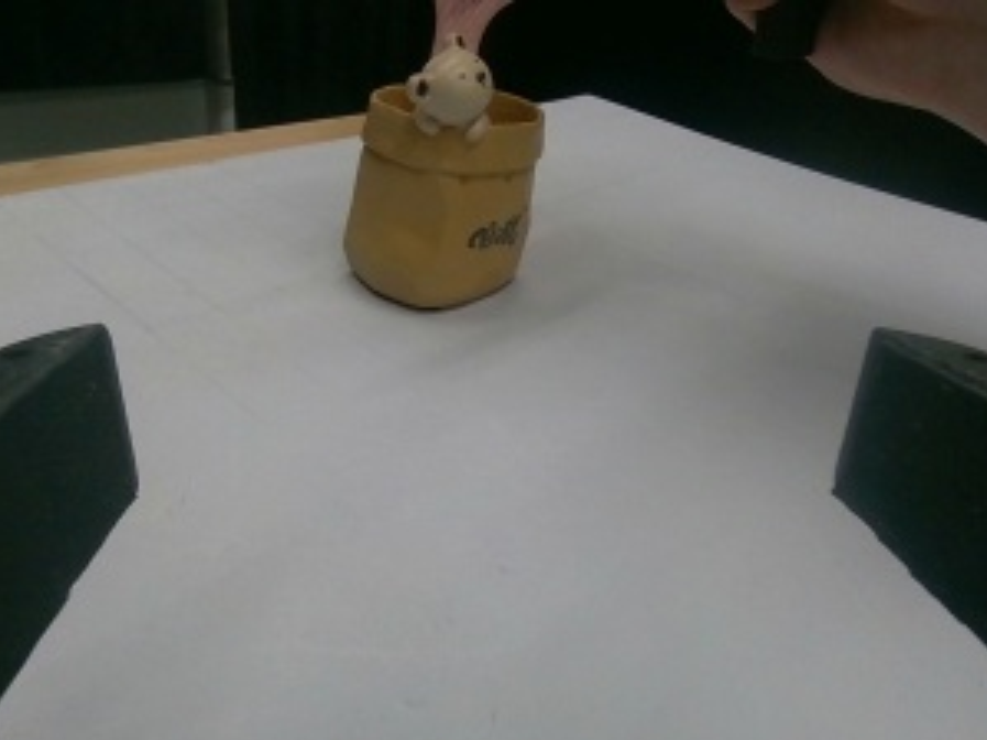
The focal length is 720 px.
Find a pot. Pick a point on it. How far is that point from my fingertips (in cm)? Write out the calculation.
Where the fingertips would meet: at (481, 366), depth ≈ 10.8 cm
Pot: at (443, 206), depth ≈ 28.4 cm
Forward = object depth - fingertip depth = 28.4 - 10.8 = 17.6 cm
Right of the fingertips ≈ -0.7 cm
Down from the fingertips ≈ -7.1 cm
Distance = sqrt(forward^2 + right^2 + down^2) = sqrt(17.6^2 + (-0.7)^2 + (-7.1)^2) = 19.0 cm
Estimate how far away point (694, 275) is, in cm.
38.1
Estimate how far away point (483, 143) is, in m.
0.276
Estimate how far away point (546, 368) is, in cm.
28.6
